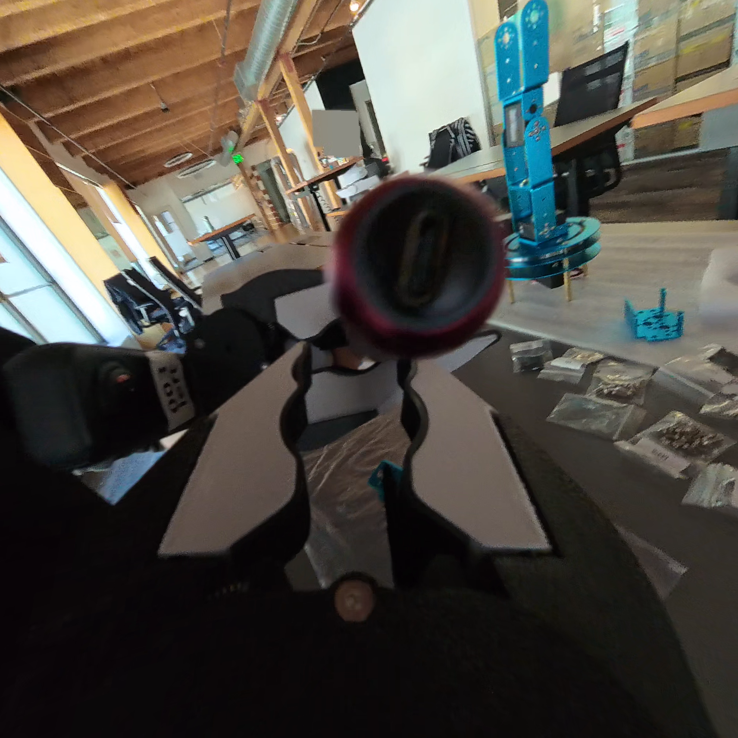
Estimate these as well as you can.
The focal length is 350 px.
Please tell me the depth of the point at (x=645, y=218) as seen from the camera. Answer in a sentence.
The point at (x=645, y=218) lies at roughly 244.4 cm from the camera.
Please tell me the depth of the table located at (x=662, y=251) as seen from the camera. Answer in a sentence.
The table located at (x=662, y=251) lies at roughly 46.6 cm from the camera.
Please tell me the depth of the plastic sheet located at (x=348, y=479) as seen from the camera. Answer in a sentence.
The plastic sheet located at (x=348, y=479) lies at roughly 33.0 cm from the camera.
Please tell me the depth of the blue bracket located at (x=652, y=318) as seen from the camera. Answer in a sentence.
The blue bracket located at (x=652, y=318) lies at roughly 36.3 cm from the camera.
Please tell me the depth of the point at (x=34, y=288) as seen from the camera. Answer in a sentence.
The point at (x=34, y=288) lies at roughly 347.2 cm from the camera.
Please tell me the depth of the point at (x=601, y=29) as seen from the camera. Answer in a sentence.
The point at (x=601, y=29) lies at roughly 343.2 cm from the camera.
